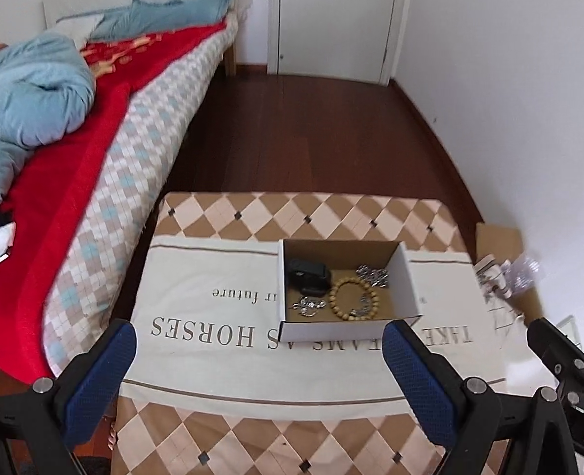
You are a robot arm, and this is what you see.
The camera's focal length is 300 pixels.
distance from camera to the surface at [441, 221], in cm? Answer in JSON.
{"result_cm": 56.0}
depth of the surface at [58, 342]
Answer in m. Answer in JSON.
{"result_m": 0.323}
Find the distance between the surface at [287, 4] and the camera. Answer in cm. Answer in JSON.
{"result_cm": 159.8}
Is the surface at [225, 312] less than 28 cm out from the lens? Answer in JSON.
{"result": false}
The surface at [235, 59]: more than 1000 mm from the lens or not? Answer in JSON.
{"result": true}
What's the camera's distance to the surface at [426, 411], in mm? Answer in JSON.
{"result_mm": 77}
